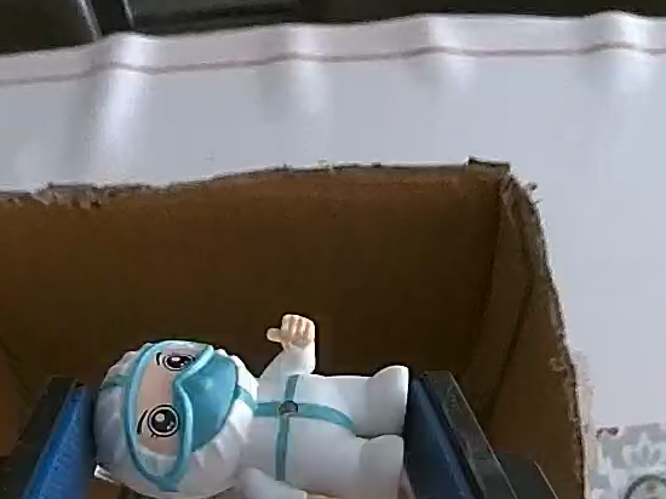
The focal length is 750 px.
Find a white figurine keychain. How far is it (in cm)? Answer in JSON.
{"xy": [184, 424], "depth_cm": 10.9}
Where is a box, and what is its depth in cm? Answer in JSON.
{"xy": [426, 271], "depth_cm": 27.1}
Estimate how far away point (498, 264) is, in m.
0.25
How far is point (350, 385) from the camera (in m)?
0.12
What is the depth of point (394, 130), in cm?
45.1
